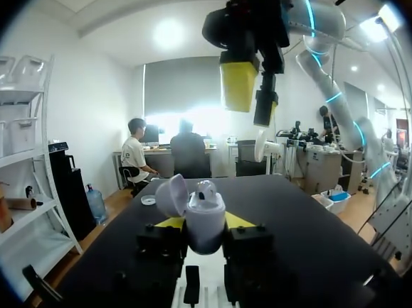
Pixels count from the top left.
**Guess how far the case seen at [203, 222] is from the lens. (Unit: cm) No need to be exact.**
8 centimetres

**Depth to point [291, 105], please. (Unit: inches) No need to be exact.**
103 inches

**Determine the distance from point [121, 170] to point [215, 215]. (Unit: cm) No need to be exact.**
187 centimetres

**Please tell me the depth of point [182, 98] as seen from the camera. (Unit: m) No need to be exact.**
2.69 metres

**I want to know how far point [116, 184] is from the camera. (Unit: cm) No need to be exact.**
225 centimetres

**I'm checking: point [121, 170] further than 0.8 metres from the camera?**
Yes

